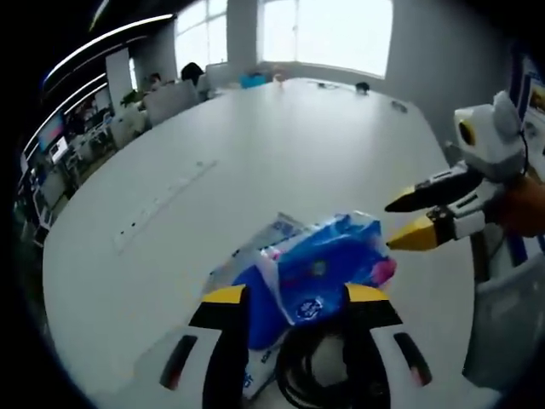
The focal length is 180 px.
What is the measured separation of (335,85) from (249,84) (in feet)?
2.652

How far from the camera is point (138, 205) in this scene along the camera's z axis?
27.8 centimetres

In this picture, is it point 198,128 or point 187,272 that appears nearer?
point 187,272

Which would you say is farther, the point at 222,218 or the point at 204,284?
the point at 222,218

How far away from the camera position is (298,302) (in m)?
0.146

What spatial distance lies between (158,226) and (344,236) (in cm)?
28.8

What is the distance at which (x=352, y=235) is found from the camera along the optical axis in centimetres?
18.2

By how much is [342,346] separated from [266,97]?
964mm

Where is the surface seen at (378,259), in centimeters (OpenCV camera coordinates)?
(10.0, 5.6, 18.2)

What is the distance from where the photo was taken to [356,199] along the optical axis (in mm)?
296

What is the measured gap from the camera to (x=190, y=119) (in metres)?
0.606

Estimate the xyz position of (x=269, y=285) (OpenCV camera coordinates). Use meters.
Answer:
(-0.020, 0.072, 0.163)

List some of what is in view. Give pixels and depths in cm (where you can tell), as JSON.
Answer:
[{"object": "chair", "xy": [502, 325]}, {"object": "white table", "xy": [281, 146], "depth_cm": 41.3}, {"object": "flatter pale blue-and-white packet", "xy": [271, 232], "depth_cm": 23.3}, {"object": "recessed strip", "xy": [162, 204], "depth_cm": 28.1}, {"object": "blue tissue pack", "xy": [319, 264], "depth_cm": 16.7}]

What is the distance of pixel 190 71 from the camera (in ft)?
3.766

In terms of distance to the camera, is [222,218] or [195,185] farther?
[195,185]

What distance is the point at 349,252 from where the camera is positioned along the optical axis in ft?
0.585

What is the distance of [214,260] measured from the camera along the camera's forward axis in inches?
8.54

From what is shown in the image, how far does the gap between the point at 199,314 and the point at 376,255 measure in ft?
0.603
